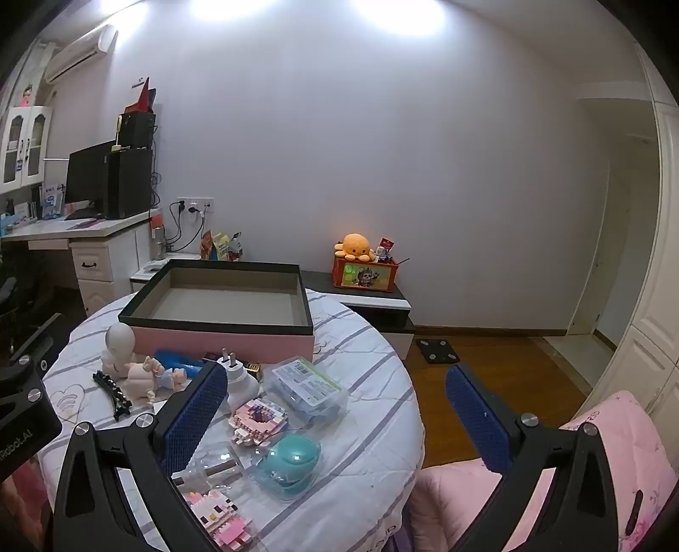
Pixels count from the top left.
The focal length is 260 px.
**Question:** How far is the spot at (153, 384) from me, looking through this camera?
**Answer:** 9.1 in.

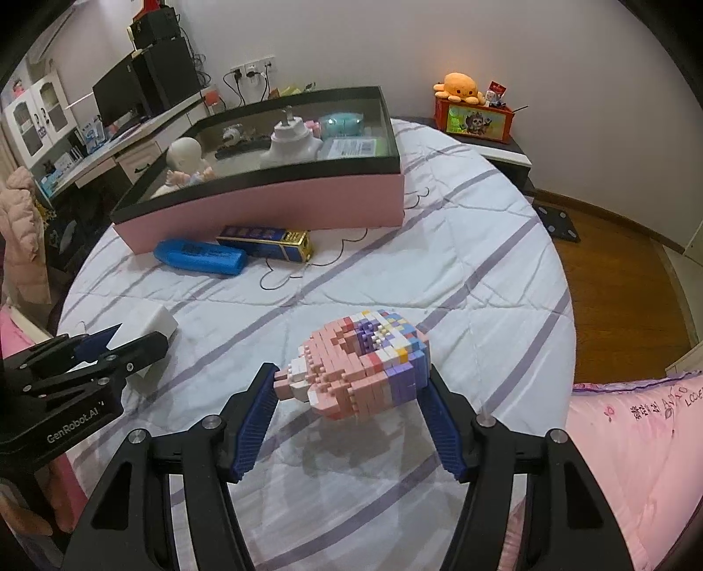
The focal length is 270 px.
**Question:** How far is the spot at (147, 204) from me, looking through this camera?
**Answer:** 7.0 in.

